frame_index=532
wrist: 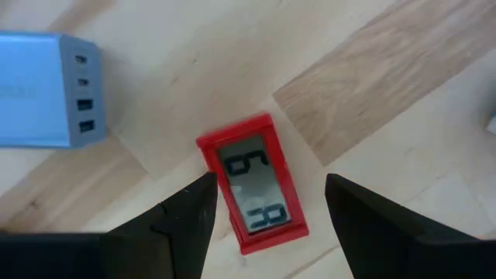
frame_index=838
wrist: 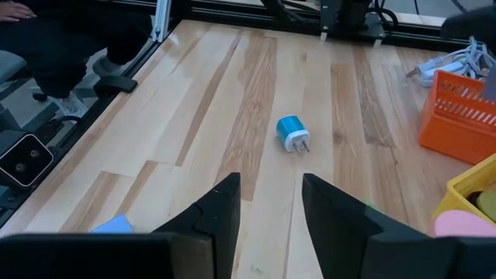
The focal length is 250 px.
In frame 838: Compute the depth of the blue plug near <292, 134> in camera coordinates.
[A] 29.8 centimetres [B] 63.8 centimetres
A
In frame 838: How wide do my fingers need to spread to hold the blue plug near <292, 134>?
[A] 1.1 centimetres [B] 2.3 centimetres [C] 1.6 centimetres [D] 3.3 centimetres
D
